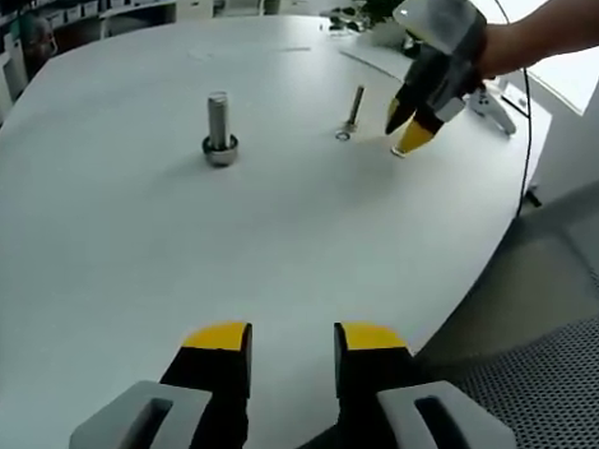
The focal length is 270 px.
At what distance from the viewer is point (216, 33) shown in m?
0.618

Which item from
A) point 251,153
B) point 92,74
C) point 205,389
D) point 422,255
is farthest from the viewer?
point 92,74

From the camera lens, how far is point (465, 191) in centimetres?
28.6

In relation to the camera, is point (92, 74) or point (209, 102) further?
point (92, 74)

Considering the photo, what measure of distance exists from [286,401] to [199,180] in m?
0.194

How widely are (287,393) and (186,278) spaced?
0.331 ft

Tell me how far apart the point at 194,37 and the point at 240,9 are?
2.623 m

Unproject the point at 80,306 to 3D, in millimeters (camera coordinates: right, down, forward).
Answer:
(-154, 63, 139)

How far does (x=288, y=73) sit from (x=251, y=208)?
336mm

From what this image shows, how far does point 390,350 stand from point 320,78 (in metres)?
0.468

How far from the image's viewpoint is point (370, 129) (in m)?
0.337

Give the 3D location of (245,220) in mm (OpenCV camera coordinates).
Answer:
(-43, -3, 213)

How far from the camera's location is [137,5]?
1769 mm

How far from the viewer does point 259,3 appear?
2.297 metres

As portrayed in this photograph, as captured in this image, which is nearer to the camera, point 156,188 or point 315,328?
point 315,328

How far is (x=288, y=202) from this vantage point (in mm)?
232

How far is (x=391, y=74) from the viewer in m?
0.543

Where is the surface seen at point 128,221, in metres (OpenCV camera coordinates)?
(-0.142, 0.000, 0.193)

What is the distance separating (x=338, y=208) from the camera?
236mm

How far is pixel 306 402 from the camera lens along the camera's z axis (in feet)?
0.442

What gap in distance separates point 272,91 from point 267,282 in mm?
308

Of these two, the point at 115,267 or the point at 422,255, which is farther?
the point at 422,255

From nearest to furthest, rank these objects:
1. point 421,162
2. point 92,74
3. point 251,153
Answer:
point 251,153 < point 421,162 < point 92,74
